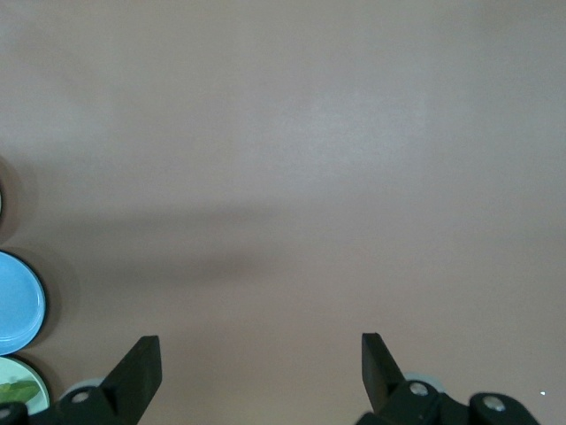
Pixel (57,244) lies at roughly 62 centimetres from the camera.
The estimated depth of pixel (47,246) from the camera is 62 centimetres.
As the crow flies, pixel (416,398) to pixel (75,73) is 68 centimetres.
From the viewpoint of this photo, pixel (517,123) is 58 centimetres away.
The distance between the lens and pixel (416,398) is 10 centimetres.
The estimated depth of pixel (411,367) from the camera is 65 centimetres.
